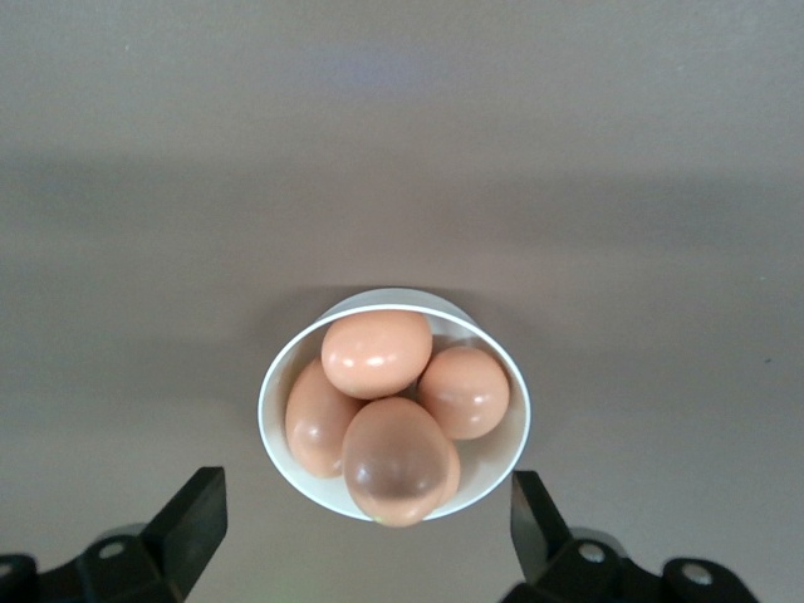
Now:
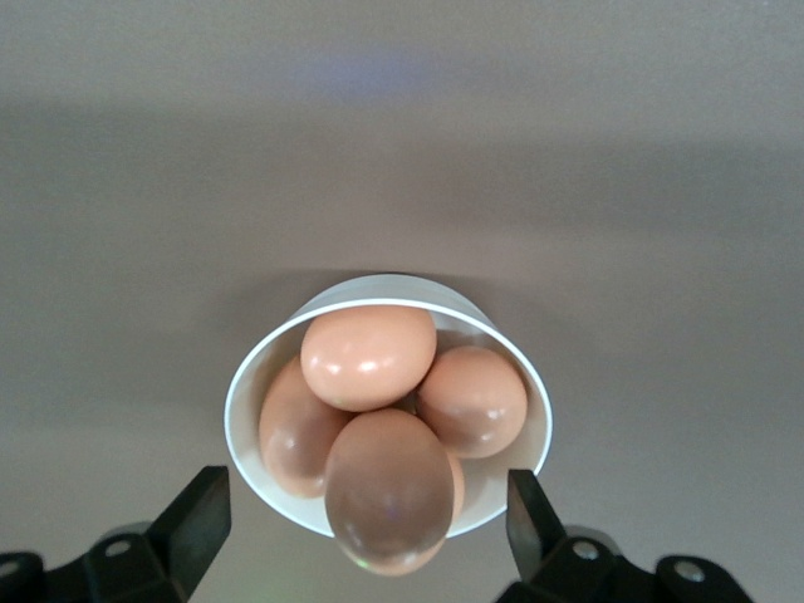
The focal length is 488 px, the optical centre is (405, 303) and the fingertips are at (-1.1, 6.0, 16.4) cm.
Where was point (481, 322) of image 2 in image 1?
[469, 324]
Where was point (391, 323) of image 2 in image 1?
[394, 325]
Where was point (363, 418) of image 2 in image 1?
[373, 405]
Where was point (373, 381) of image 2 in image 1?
[381, 373]
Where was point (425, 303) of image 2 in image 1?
[422, 307]
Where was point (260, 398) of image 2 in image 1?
[286, 394]
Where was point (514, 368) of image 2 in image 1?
[498, 364]
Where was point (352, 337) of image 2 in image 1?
[363, 337]
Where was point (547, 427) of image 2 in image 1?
[526, 413]
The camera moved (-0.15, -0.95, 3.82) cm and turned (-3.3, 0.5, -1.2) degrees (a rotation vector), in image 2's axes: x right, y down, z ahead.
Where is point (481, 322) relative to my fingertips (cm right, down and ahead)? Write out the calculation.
In image 1: (469, 324)
Lens distortion: small
With the camera's turn undone = (469, 324) rotated by (3.3, -0.5, 1.2) degrees = (464, 297)
Parallax in y = 297 - 322 = -25 px
Pixels from centre = 297 - 303 = -6 px
Depth = (focal length * move down - pixels from centre * move ahead) / parallax = (488 * (-0.95) - (-6) * 3.82) / (-25) = (-463.6 - (-22.92)) / (-25) = -440.68 / (-25) = 17.6 cm
Right of the camera = (x - centre x) * depth / focal length = (481 - 405) * 17.6 / 488 = 2.7 cm
Down from the camera = (y - centre y) * depth / focal length = (322 - 303) * 17.6 / 488 = 0.7 cm
Offset = (right, down, depth) - fingertips = (2.7, 0.7, 17.6) - (-1.1, 6.0, 16.4) = (3.8, -5.3, 1.2) cm
Between the fingers? no
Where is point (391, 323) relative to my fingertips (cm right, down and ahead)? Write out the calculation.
In image 1: (394, 325)
Lens distortion: small
With the camera's turn undone = (394, 325) rotated by (3.3, -0.5, 1.2) degrees = (390, 297)
Parallax in y = 297 - 323 = -26 px
Pixels from centre = 297 - 303 = -6 px
Depth = (focal length * move down - pixels from centre * move ahead) / parallax = (488 * (-0.95) - (-6) * 3.82) / (-26) = (-463.6 - (-22.92)) / (-26) = -440.68 / (-26) = 16.9 cm
Right of the camera = (x - centre x) * depth / focal length = (391 - 405) * 16.9 / 488 = -0.5 cm
Down from the camera = (y - centre y) * depth / focal length = (323 - 303) * 16.9 / 488 = 0.7 cm
Offset = (right, down, depth) - fingertips = (-0.5, 0.7, 16.9) - (-1.1, 6.0, 16.4) = (0.6, -5.3, 0.5) cm
Between the fingers? no
